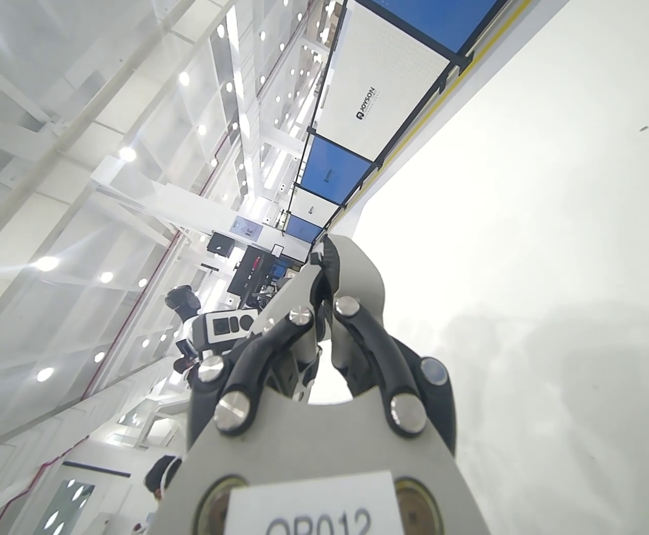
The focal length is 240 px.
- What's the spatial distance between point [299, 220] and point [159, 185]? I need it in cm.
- The vector from point [299, 220] to point [159, 185] has a length of 254.2 centimetres.
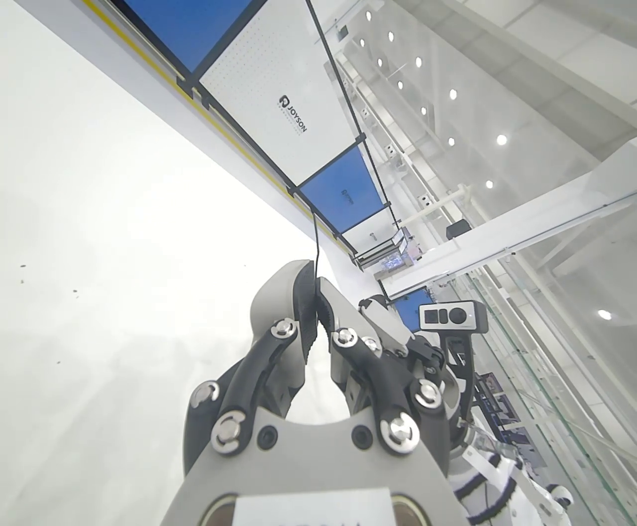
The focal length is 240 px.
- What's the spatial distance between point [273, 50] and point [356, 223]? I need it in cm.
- The vector from point [273, 50] to point [356, 223] has a length of 220.3 centimetres.
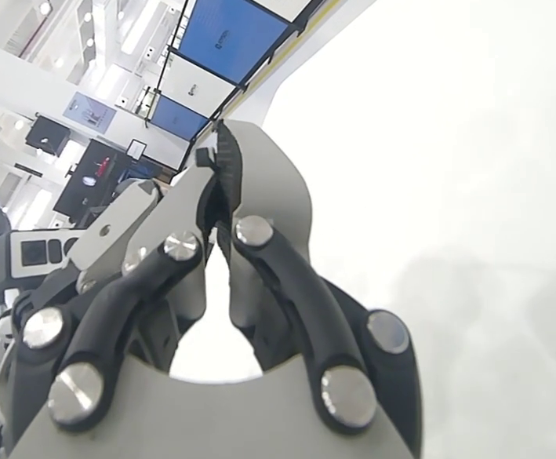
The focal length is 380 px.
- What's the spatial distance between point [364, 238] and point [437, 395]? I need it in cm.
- The vector from point [364, 238] to point [437, 395] has a length of 11.7 centimetres.
